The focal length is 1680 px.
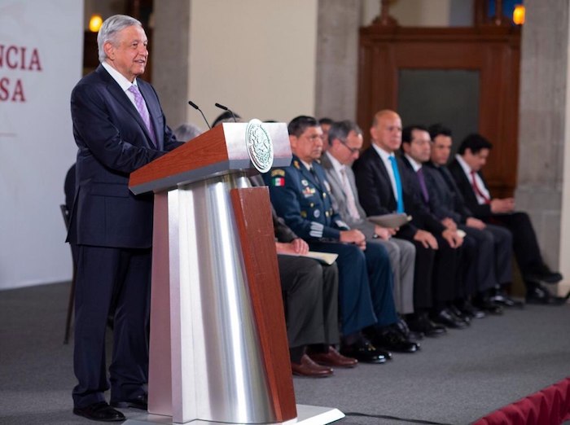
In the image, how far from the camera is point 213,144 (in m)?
5.35

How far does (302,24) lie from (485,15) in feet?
18.0

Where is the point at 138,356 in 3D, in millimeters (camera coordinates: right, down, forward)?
(-592, 582, 6822)

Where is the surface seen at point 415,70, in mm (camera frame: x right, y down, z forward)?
(1267, -1378, 16334)

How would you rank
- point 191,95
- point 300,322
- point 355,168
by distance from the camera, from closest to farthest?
point 300,322 < point 355,168 < point 191,95

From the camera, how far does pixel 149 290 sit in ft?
22.5

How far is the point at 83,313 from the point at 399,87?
33.4 feet

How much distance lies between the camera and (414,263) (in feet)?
34.8

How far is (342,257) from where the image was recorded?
9.06 metres

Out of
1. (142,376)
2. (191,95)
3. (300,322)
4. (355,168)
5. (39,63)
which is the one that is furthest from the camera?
(191,95)

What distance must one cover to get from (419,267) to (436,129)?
2.35 meters

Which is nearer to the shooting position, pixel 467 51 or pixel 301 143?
pixel 301 143

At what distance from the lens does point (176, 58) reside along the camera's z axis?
1587 cm

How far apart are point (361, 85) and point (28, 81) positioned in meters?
4.18

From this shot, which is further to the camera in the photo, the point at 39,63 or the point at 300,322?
the point at 39,63

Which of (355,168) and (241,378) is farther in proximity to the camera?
(355,168)

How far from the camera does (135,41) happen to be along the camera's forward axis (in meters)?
6.27

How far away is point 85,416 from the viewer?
6450 millimetres

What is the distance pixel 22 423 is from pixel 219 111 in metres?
9.42

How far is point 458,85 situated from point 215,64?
2370 millimetres

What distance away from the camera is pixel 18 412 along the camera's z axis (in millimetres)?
6636

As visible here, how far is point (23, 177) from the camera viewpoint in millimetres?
13086

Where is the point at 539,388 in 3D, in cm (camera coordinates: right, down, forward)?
(121, 84, 803)
